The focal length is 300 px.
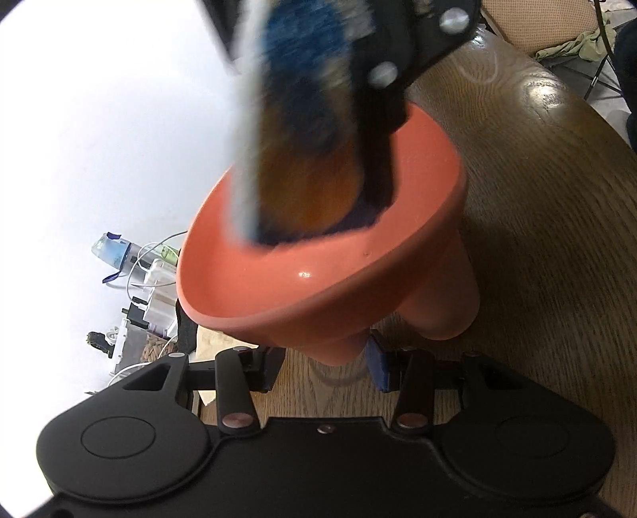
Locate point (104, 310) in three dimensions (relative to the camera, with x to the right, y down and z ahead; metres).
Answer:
(-0.597, 0.136, 0.615)

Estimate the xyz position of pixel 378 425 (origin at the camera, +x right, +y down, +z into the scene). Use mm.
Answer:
(12, 37, 57)

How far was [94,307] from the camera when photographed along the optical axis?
59.3 centimetres

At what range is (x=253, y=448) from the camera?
48mm

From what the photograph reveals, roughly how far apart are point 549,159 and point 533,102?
0.062 m

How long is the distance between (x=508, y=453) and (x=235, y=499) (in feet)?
0.171

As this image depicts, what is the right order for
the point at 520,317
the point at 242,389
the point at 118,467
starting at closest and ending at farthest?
the point at 118,467, the point at 242,389, the point at 520,317

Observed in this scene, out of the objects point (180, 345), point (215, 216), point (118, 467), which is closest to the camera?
point (118, 467)

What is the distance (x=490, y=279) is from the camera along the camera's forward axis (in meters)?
0.138

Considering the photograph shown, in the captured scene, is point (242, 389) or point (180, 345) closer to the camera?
point (242, 389)

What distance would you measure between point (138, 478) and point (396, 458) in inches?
1.91

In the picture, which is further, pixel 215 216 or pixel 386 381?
pixel 215 216

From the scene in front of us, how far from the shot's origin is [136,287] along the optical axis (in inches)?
26.96

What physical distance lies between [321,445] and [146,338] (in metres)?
0.684

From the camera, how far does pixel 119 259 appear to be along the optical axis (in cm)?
63.1

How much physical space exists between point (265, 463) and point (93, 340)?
0.705m

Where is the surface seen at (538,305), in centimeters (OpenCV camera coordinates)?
(10.1, 2.2, 11.1)

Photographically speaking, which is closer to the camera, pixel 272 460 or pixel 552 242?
pixel 272 460

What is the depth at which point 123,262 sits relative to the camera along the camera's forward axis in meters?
0.643

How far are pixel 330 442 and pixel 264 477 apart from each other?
0.64 inches

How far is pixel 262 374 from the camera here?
0.105 meters

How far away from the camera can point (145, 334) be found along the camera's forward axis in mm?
570

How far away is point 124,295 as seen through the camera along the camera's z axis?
674 mm
